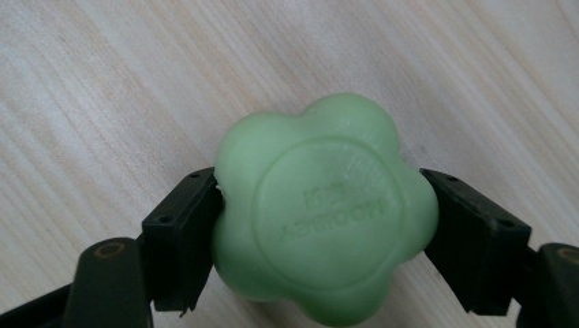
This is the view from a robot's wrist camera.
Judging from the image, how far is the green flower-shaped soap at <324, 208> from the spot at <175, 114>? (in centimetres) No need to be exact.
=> 7
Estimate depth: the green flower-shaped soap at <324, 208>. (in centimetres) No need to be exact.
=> 6
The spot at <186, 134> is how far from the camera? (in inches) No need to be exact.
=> 4
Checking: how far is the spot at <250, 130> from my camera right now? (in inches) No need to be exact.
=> 3
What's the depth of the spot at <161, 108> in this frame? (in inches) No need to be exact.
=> 4
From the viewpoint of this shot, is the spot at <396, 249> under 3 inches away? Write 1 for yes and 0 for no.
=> 1
